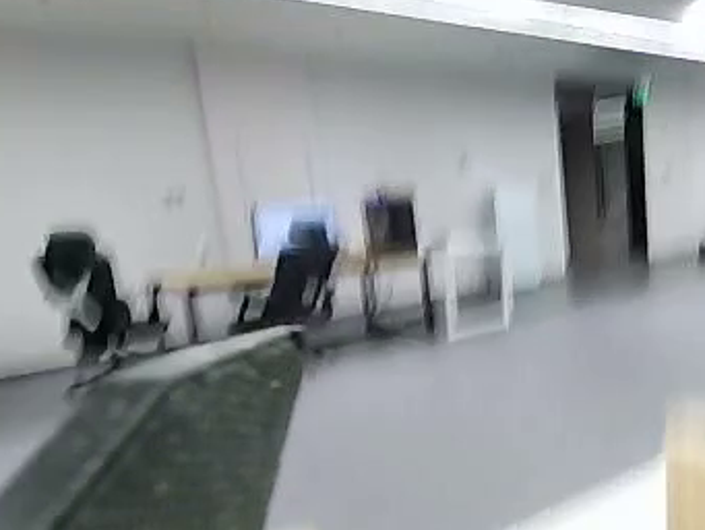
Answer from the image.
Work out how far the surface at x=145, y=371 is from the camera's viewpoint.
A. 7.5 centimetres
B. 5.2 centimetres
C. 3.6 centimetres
A
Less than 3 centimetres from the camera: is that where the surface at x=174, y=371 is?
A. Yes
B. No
B
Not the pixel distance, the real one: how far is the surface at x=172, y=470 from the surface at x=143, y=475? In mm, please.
4 millimetres
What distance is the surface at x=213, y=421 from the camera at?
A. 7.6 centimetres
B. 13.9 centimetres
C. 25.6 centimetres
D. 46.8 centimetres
A
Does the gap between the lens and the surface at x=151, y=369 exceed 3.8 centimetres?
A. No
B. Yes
B
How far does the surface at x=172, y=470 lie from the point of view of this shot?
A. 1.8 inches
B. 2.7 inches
B
